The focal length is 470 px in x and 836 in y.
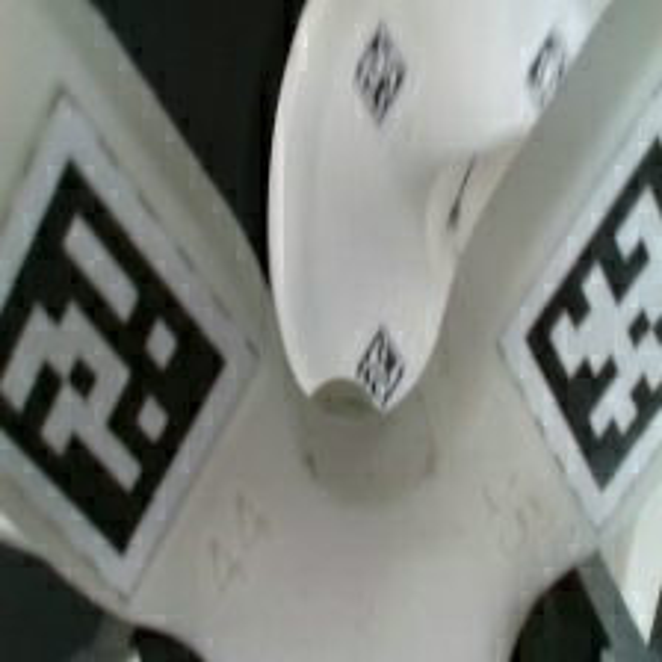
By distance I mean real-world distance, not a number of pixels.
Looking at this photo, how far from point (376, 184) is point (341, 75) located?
0.04 metres

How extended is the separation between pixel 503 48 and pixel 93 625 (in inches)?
10.68

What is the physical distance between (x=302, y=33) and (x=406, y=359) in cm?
10.6

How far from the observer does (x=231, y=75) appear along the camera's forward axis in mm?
232

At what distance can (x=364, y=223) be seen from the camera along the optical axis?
0.791 feet

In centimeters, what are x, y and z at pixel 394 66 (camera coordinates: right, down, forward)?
(3.0, -7.4, 23.6)

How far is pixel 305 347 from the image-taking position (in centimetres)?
23.8

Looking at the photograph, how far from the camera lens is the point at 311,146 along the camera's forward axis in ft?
0.76

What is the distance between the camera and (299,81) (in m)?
0.22

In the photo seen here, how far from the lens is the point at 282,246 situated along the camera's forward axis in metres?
0.23

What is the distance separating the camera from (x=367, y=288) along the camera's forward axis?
24.4 cm

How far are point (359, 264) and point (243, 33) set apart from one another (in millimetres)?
86

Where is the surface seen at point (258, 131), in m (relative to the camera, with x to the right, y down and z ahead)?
(-0.039, -0.055, 0.235)

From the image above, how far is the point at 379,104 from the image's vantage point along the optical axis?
0.778 feet

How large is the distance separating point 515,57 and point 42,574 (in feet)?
0.94

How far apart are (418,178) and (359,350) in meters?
0.06

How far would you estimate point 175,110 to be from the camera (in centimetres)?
23.2

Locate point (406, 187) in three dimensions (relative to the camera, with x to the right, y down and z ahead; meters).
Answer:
(0.037, -0.040, 0.242)
